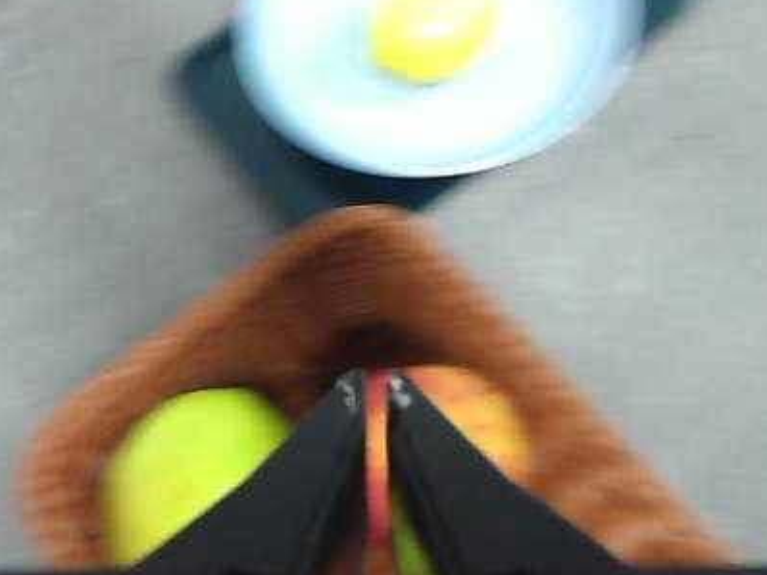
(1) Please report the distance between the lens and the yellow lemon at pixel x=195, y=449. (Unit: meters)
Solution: 0.327 meters
